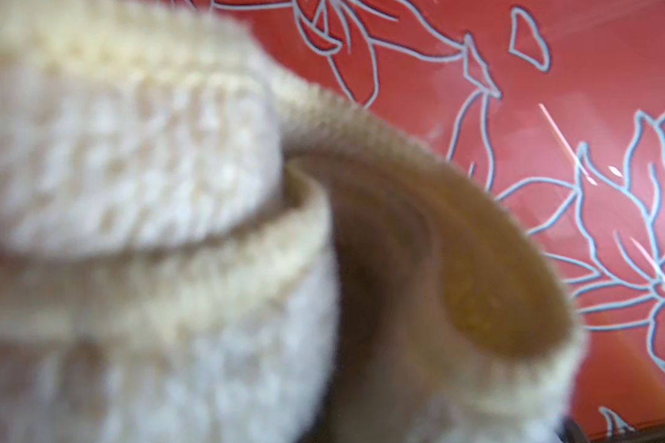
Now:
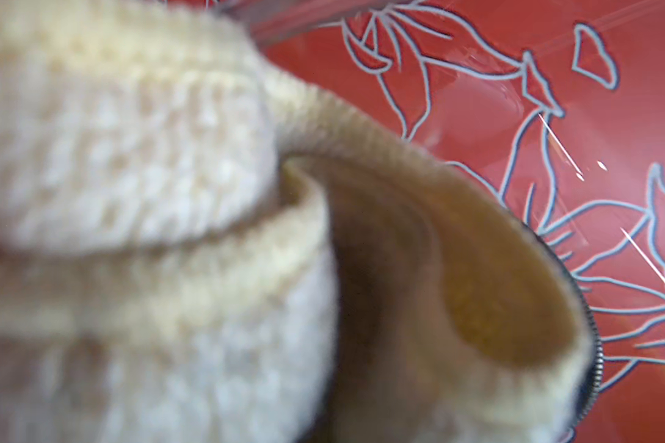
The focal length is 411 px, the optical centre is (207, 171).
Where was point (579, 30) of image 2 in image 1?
[515, 13]
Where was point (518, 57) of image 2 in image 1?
[460, 40]
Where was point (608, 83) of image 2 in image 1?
[541, 65]
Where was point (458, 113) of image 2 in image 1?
[404, 95]
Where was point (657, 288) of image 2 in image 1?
[583, 260]
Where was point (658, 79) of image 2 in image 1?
[586, 61]
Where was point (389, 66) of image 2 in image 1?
[339, 48]
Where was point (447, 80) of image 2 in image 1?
[393, 62]
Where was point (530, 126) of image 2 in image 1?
[470, 106]
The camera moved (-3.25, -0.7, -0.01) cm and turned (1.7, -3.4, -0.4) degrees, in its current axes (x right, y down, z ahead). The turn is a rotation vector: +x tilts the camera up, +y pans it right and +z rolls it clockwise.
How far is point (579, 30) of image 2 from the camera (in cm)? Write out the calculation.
Match in image 1: (515, 13)
Lens distortion: small, but non-square pixels can throw off triangulation
Estimated depth ≈ 49.9 cm
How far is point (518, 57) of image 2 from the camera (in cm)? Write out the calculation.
Match in image 1: (460, 40)
Lens distortion: small, but non-square pixels can throw off triangulation
Estimated depth ≈ 52.7 cm
